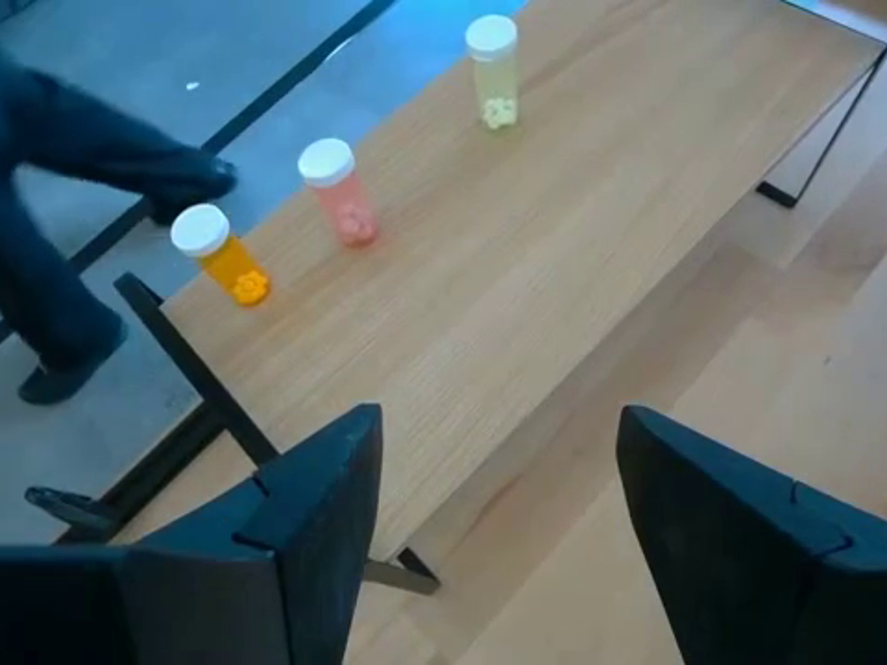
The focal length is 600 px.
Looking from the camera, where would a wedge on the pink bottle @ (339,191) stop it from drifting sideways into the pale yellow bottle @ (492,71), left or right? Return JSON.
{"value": "right"}
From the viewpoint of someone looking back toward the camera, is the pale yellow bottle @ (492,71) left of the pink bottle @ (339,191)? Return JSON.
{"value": "yes"}
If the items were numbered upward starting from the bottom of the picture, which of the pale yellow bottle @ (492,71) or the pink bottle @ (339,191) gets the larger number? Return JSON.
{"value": "the pale yellow bottle"}
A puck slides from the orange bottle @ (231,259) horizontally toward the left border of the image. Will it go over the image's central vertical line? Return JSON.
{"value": "no"}
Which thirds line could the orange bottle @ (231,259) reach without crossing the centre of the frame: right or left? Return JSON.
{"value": "left"}
